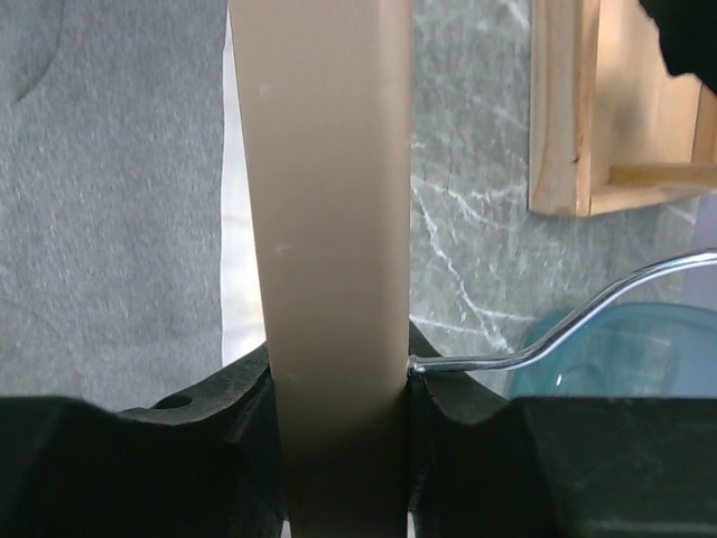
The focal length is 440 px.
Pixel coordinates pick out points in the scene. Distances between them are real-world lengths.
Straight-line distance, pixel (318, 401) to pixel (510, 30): 36.5 centimetres.
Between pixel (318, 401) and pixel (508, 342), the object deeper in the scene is pixel (508, 342).
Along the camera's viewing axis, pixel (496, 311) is 40.7 centimetres out.
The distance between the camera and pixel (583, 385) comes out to 47.8 centimetres.
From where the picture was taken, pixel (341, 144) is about 7.1 centimetres away.
